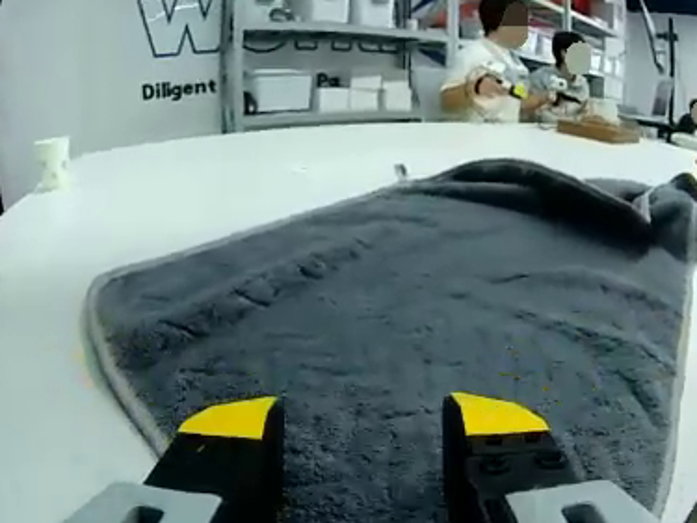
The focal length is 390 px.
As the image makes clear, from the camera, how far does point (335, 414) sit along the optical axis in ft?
0.485

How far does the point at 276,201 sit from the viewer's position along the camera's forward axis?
0.420m

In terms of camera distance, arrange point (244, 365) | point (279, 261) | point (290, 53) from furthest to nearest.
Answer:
point (290, 53) → point (279, 261) → point (244, 365)

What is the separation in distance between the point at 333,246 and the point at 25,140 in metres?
2.675

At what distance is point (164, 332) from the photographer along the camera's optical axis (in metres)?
0.188

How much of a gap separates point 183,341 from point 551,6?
404.9 centimetres

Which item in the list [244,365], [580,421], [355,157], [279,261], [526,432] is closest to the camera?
[526,432]

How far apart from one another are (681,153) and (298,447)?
173.6 centimetres

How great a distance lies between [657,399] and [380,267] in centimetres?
19.2

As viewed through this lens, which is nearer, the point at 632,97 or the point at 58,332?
the point at 58,332

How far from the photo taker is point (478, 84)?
4.491ft

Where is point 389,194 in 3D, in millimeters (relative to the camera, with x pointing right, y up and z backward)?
(45, 74, -428)

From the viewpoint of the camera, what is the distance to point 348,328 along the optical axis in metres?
0.202

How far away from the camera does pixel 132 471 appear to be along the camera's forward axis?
4.61 inches

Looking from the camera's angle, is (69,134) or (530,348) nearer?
(530,348)

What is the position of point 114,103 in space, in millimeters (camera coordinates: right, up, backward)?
(-1565, 1006, -2117)

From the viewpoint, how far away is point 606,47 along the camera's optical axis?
371.3 centimetres

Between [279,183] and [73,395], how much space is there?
1.300 ft

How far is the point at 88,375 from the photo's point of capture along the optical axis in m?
0.162

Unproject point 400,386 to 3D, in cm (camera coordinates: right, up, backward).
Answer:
(2.2, -5.4, -16.2)

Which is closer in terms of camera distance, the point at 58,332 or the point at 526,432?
the point at 526,432

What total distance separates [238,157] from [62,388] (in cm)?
61.5

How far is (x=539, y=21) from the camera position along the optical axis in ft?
11.044
